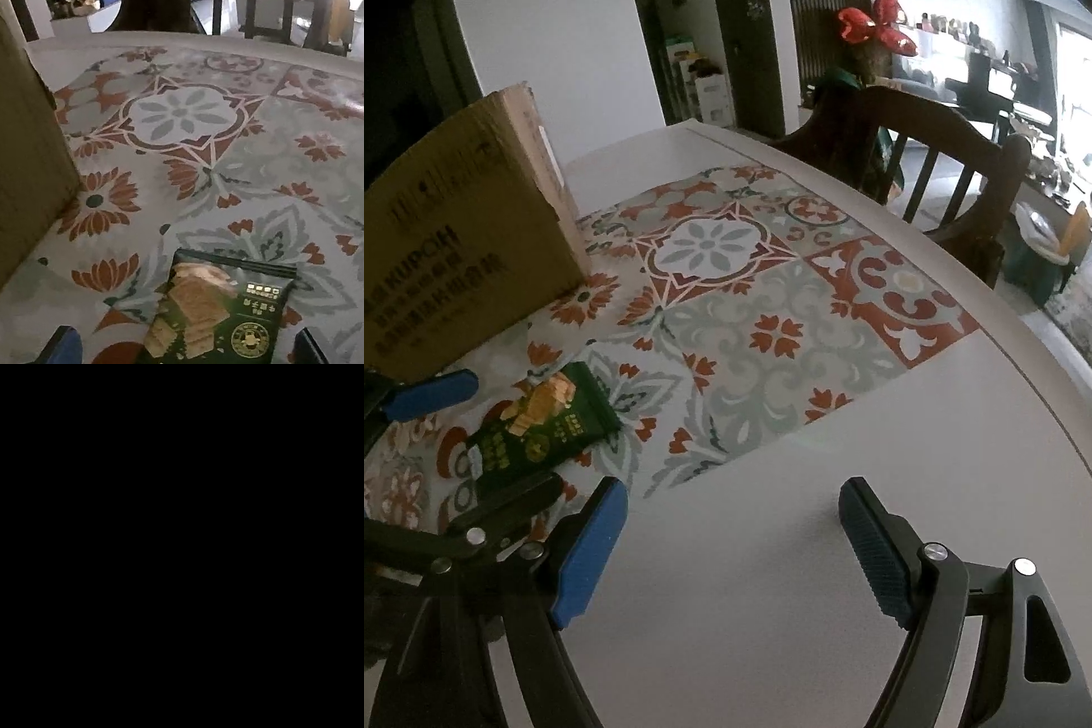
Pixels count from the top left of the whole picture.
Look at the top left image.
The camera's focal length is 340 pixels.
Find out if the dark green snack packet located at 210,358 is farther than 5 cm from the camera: Yes
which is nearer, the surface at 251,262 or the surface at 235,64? surface at 251,262
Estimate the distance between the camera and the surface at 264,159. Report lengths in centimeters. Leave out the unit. 18.7
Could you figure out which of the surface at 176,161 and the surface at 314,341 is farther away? surface at 176,161
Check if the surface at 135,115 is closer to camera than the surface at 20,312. No
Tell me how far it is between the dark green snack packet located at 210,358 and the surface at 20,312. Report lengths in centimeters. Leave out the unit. 9.5
